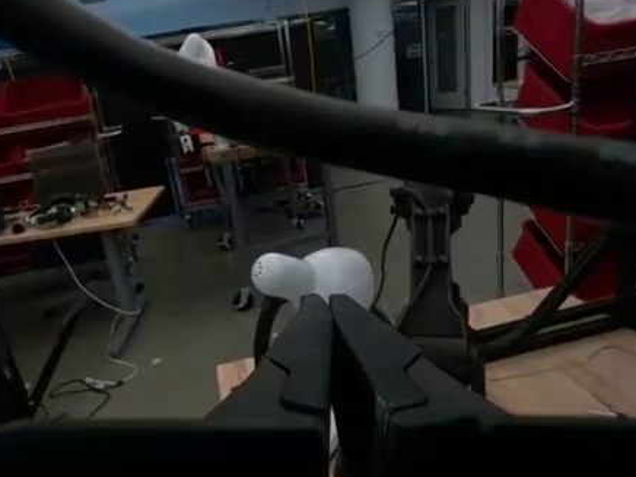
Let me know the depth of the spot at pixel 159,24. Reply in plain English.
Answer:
The spot at pixel 159,24 is at a depth of 14.1 ft.
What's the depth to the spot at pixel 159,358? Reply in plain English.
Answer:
Looking through the camera, the spot at pixel 159,358 is about 8.4 ft away.
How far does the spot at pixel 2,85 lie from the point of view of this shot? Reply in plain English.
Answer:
The spot at pixel 2,85 sits 10.4 ft from the camera.
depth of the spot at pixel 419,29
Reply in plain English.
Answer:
The distance from the camera to the spot at pixel 419,29 comes out to 17.0 ft.
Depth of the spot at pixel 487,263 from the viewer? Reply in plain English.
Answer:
From where the picture was taken, the spot at pixel 487,263 is about 10.6 ft away.
